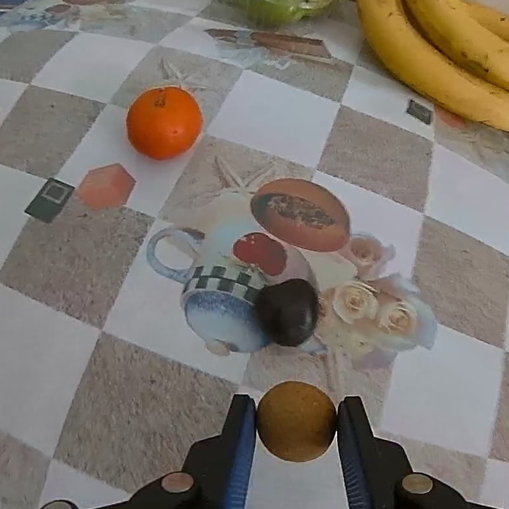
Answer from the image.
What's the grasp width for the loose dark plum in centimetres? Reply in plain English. The breadth of the loose dark plum is about 2.6 cm.
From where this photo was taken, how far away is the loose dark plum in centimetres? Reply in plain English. From where the picture was taken, the loose dark plum is about 16.6 cm away.
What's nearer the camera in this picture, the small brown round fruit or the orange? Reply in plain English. Of the orange and the small brown round fruit, the one nearer the lens is the small brown round fruit.
